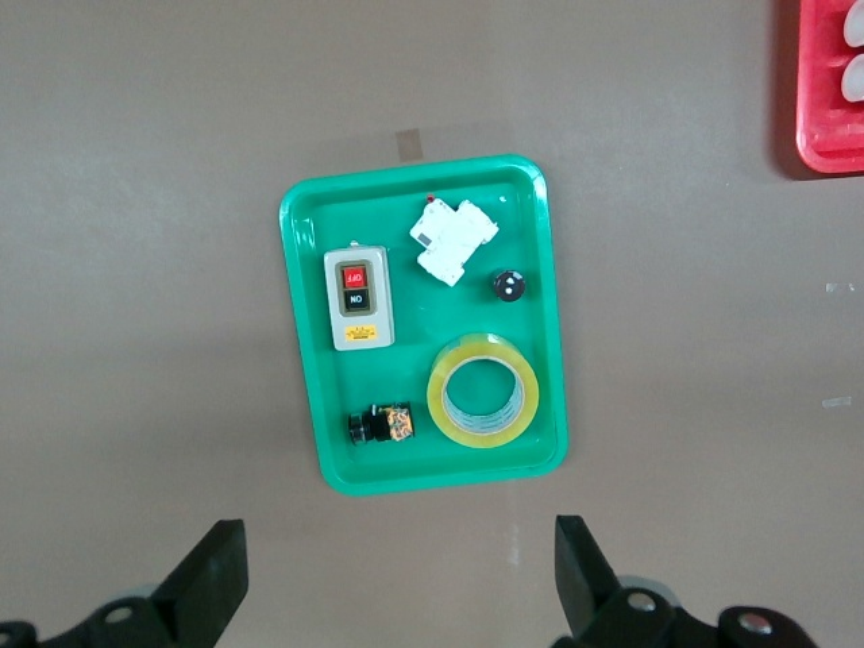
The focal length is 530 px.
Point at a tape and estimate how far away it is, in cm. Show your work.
Position in the image: (475, 431)
Edge pixels: (483, 334), (483, 447)
Span in pixels = 447 - 334 = 113 px
True span ~ 11.5 cm
Distance from the camera = focal length * true span / span in pixels = 530 * 11.5 / 113 = 53.9 cm
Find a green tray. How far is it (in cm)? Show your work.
Position in the image: (370, 208)
Edge pixels: (408, 166), (446, 485)
Span in pixels = sqrt((446 - 408)**2 + (485 - 166)**2) = 321 px
True span ~ 33.3 cm
Distance from the camera = focal length * true span / span in pixels = 530 * 33.3 / 321 = 55.0 cm
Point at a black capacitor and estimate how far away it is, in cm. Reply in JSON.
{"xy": [508, 284], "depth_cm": 50.0}
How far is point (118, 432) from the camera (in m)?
0.581
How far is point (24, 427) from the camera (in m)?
0.581
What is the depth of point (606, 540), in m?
0.601
